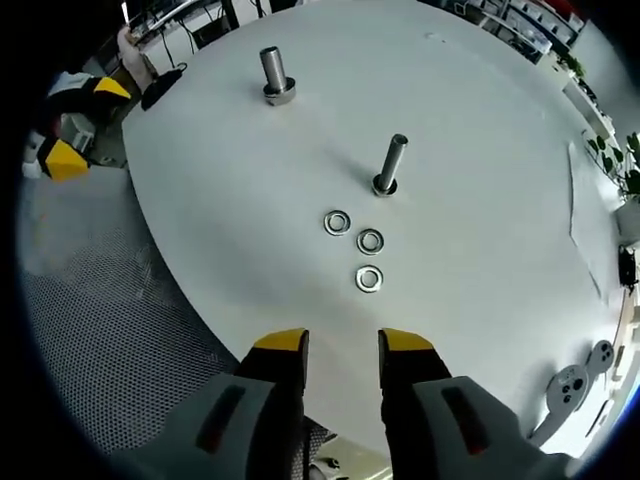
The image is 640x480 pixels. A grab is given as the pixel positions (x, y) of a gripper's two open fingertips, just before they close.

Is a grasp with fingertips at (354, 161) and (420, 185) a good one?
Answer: Yes

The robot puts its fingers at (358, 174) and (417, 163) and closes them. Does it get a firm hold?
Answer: Yes

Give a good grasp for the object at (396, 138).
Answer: [[378, 146], [401, 191]]

